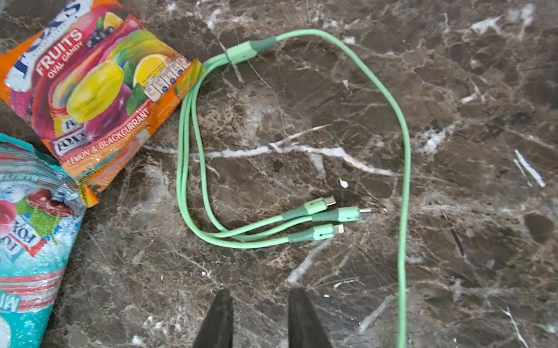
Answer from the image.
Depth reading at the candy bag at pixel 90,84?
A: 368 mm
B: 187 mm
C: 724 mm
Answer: B
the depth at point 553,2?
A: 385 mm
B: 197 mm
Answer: B
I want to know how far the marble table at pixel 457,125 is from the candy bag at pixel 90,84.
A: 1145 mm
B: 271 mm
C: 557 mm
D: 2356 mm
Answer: B
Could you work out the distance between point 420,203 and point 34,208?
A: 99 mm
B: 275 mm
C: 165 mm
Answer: B
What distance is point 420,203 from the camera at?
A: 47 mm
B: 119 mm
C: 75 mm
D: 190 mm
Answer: D
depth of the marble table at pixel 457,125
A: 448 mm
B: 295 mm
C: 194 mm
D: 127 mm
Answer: C
